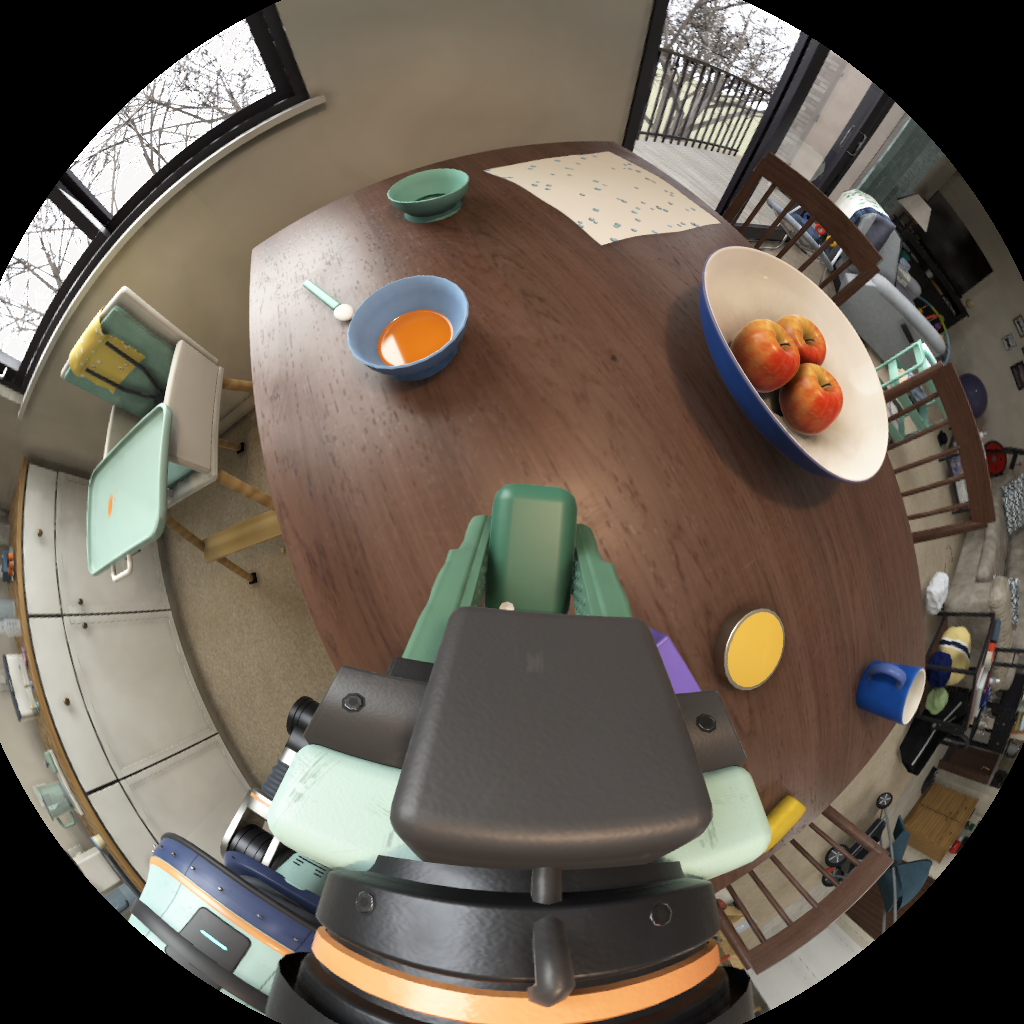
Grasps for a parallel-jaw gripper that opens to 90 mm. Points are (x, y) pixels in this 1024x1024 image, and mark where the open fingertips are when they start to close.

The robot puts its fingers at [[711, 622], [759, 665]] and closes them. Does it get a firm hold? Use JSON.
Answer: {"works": false, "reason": "finger_hits_object"}

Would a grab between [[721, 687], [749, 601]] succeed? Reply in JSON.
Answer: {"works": true}

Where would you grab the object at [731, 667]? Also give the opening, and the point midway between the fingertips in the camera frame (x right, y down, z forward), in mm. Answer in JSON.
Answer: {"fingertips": [[730, 688], [749, 602]], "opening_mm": 90, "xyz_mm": [227, 133, 263]}

